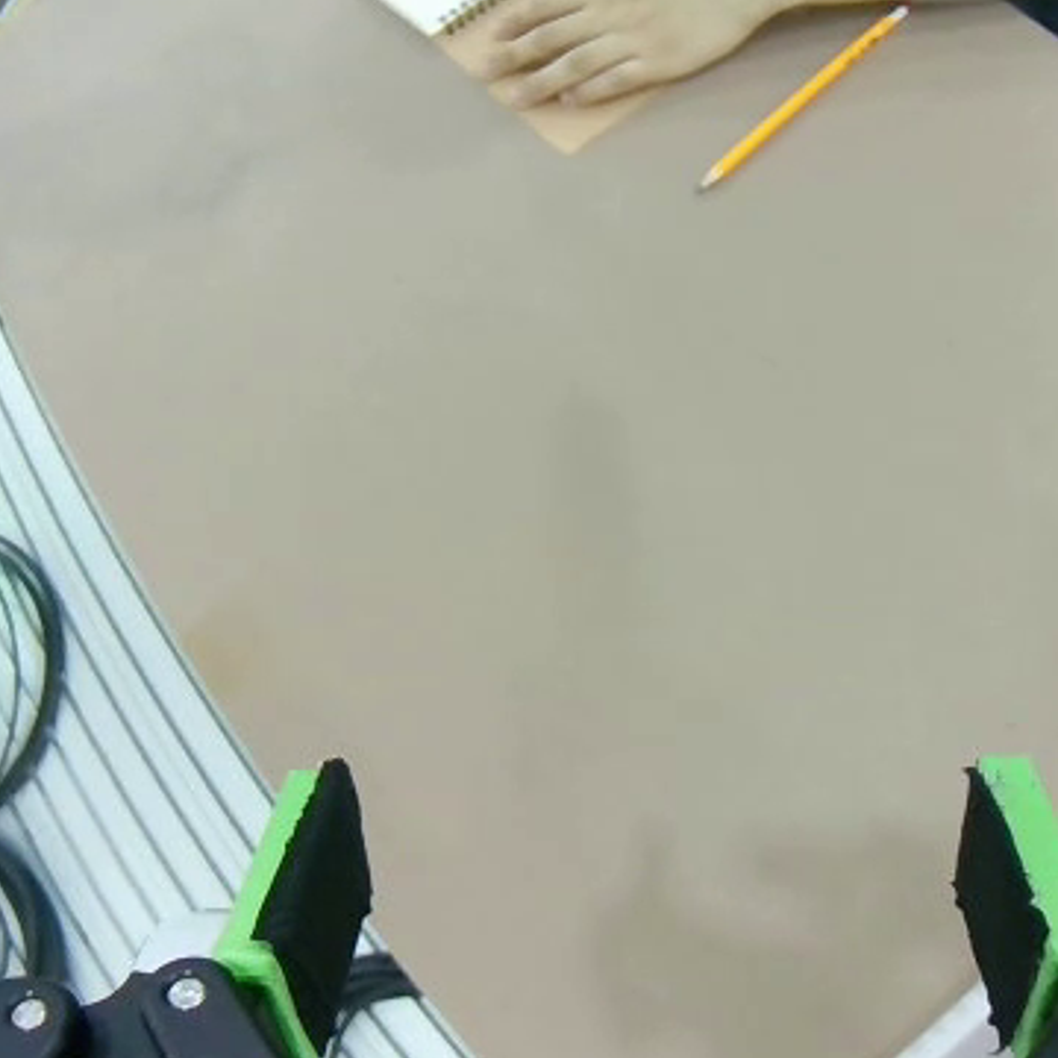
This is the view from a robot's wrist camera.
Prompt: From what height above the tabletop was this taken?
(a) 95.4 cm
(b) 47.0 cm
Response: (b) 47.0 cm

